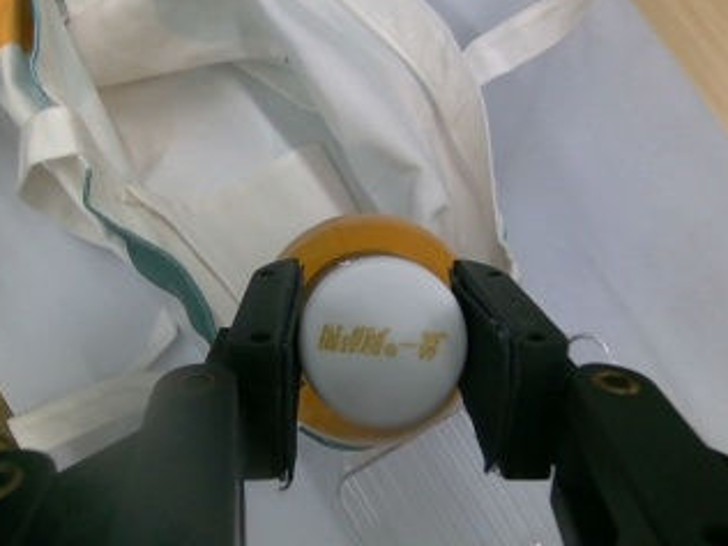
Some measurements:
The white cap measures 3.0 centimetres across.
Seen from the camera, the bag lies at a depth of 33.2 centimetres.
